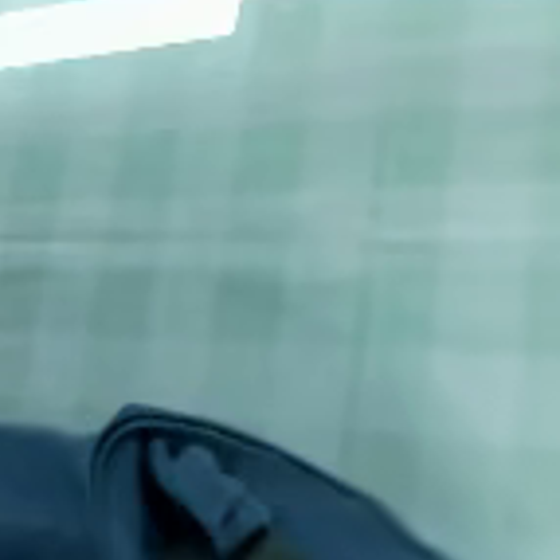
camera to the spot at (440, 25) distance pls 0.476 m
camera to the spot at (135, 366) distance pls 0.487 m
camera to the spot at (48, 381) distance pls 0.507 m
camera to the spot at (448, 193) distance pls 0.447 m
